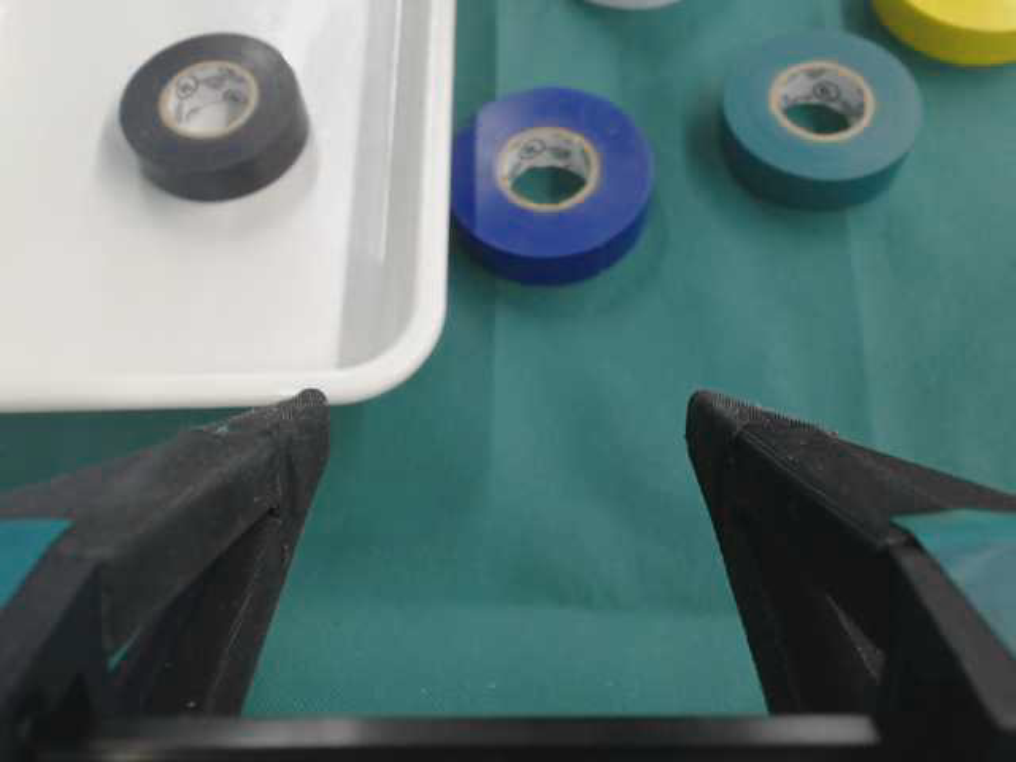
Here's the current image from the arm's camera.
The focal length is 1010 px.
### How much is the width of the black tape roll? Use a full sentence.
Width-wise, the black tape roll comes in at 6.4 centimetres.

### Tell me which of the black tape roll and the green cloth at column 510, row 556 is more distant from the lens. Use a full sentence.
Out of the black tape roll and the green cloth at column 510, row 556, the one further from the camera is the black tape roll.

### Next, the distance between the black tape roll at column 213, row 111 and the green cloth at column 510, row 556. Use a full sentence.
The segment joining the black tape roll at column 213, row 111 and the green cloth at column 510, row 556 has a length of 21.2 centimetres.

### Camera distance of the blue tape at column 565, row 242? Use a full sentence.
The camera sees the blue tape at column 565, row 242 at a depth of 34.5 centimetres.

